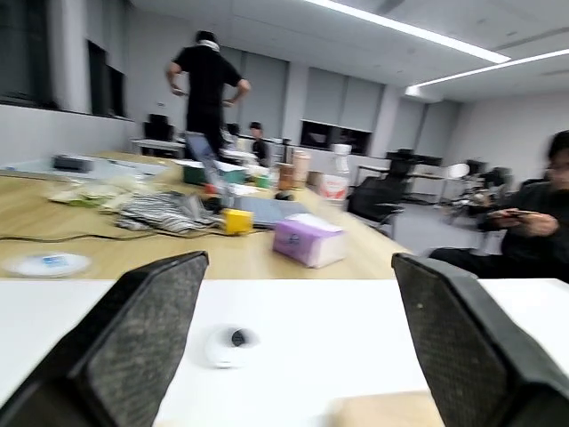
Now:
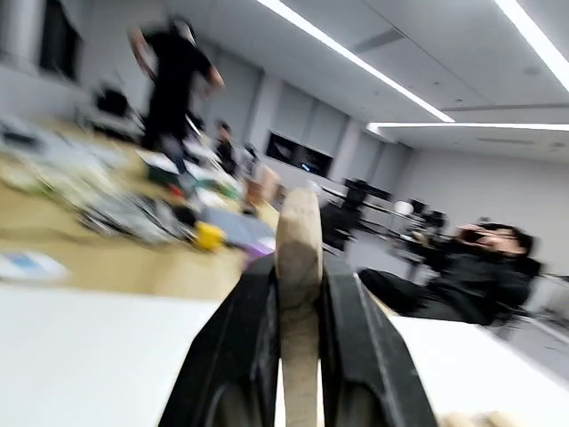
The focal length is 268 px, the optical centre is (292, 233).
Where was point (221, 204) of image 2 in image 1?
[254, 193]
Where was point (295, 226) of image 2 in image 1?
moved
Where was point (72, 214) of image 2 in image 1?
[105, 217]
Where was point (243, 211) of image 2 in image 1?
[275, 196]
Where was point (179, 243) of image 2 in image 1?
[208, 230]
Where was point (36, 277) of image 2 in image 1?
[57, 271]
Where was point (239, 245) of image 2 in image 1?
[269, 225]
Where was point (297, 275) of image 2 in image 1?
moved
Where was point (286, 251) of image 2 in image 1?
moved
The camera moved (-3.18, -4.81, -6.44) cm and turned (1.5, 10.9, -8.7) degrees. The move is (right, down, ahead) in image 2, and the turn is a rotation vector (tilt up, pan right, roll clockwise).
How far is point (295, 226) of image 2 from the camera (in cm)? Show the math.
Same point in image 1: it moved, so can't triangulate
Depth ≈ 7.2 cm
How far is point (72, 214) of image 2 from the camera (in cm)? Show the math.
Same point in image 1: (105, 217)
Lens distortion: small
With the camera's turn undone = (105, 217) rotated by (-1.5, -10.9, 8.7) degrees = (23, 185)
Parallax in x = 23 - 72 = -49 px
Pixels from centre = 23 - 292 = -269 px
Depth = (focal length · move right - pixels from centre · move ahead) / parallax = (268 · (-3.18) - (-269) · (-6.44)) / (-49) = (-852.24 - 1732.36) / (-49) = -2584.6 / (-49) = 52.7 cm
